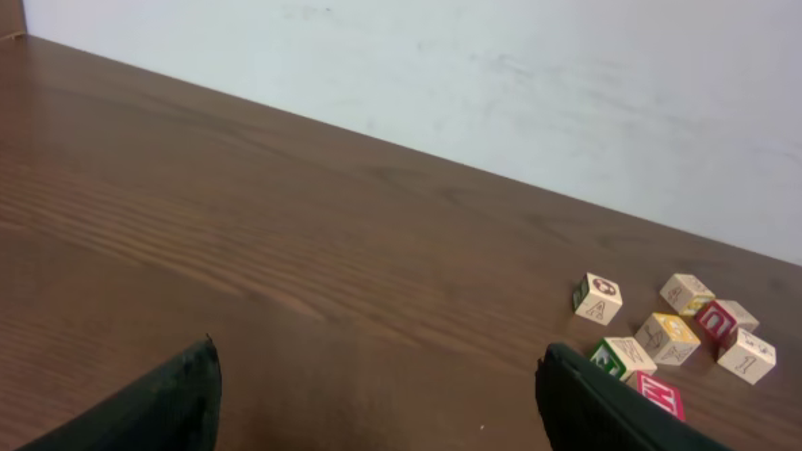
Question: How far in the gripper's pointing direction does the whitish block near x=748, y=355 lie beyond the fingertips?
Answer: 209 mm

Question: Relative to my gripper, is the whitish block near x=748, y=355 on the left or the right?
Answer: right

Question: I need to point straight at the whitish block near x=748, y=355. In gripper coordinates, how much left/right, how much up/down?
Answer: right by 315 mm; down by 204 mm

